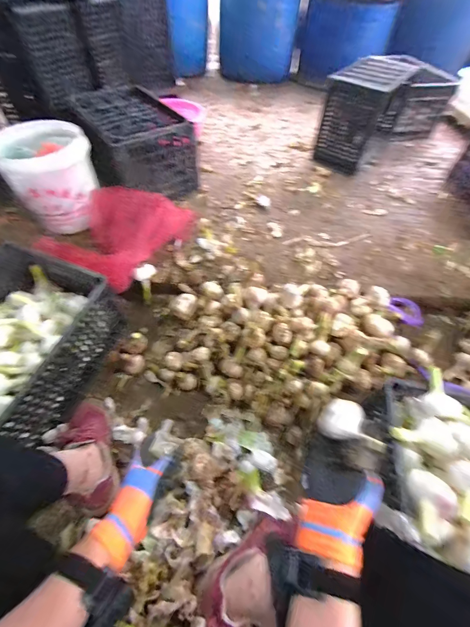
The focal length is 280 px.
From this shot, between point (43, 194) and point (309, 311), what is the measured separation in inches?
33.35

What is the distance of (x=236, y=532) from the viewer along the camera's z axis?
61.4 centimetres

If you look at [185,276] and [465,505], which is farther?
[185,276]

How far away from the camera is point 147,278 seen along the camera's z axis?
2.724 ft

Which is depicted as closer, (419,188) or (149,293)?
(149,293)

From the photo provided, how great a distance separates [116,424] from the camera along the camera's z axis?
710mm

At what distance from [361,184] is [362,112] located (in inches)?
11.34

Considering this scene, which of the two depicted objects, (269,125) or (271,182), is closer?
(271,182)

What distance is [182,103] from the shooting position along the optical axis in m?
1.228

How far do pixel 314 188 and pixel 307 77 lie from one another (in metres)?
1.535

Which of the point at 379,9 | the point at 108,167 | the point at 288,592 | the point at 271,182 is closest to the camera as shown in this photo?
the point at 288,592

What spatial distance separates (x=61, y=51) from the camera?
3.003 ft

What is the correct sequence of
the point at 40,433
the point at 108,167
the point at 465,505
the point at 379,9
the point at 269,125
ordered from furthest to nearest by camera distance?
the point at 379,9, the point at 269,125, the point at 108,167, the point at 40,433, the point at 465,505

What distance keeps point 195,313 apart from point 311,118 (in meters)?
1.474

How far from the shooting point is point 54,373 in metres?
0.622

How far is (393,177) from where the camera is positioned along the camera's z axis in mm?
1210

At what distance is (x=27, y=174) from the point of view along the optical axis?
0.778m

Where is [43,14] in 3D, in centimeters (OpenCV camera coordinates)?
(-58.4, -90.9, 83.7)

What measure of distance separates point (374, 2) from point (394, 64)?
1030 millimetres

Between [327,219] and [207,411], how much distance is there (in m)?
0.787

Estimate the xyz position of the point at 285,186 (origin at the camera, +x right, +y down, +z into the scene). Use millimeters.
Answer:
(204, -509, 1107)

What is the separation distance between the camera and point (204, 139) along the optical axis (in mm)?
1316

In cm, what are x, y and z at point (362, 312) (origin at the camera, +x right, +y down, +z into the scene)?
(37.5, -0.3, 80.7)
